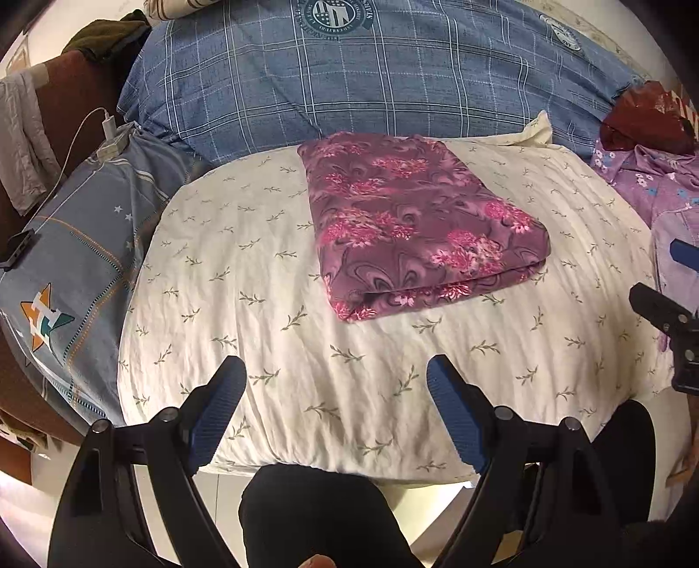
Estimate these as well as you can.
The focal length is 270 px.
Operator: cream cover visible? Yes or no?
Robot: yes
